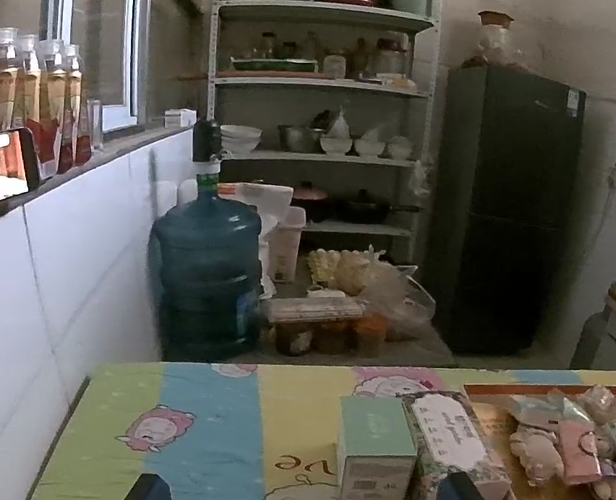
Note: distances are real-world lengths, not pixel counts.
The estimated distance from the spot at x=101, y=154 to the spot at x=123, y=45 is 55.5 centimeters.
From the camera's viewpoint, the farther of the spot at x=101, y=154 and the spot at x=180, y=467 is the spot at x=101, y=154.
Checking the spot at x=463, y=424 against the spot at x=371, y=97, the one with less depth is the spot at x=463, y=424.
Between the spot at x=123, y=45 and the spot at x=496, y=68, the greater distance from the camera belongs to the spot at x=496, y=68.
The spot at x=496, y=68 and the spot at x=180, y=467 sit about 196.0 centimeters from each other.
The distance from the camera to the spot at x=559, y=444 comes out to 40.2 centimeters.
